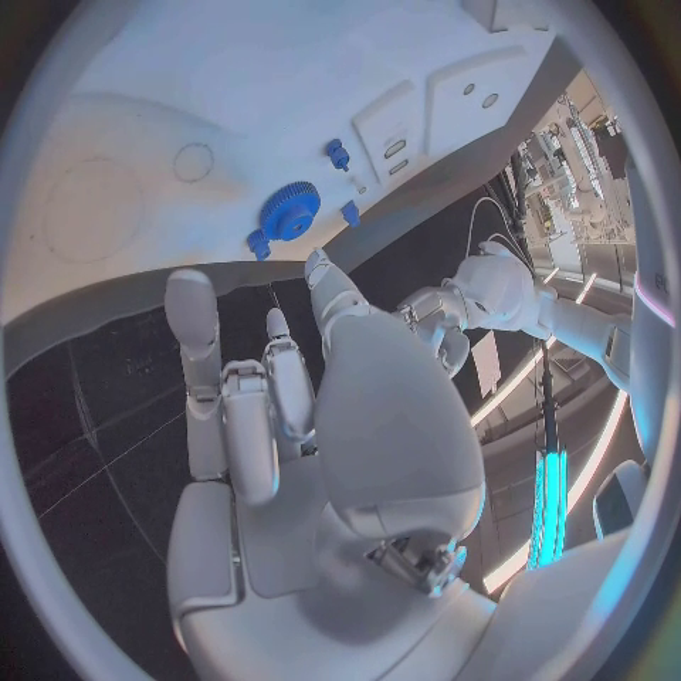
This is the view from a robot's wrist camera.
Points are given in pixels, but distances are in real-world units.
The direct distance between the point at 237,241 and the point at 318,239 works out to 14.7 cm.
In camera coordinates, the point at 414,148 has a depth of 15.4 cm.
Looking through the camera, the point at 447,257 is about 60.5 cm away.
Depth-wise, of the point at 355,241 and the point at 237,241, the nearer is the point at 237,241.
Taking depth into account, the point at 355,241 and the point at 447,257 are 42.0 cm apart.
The z-distance from the camera to the point at 457,222 is 55.2 cm.
Measured from the camera, the point at 318,239 is 28.8 cm away.
Straight-line distance, the point at 443,166 to the point at 414,148: 12.9 cm.
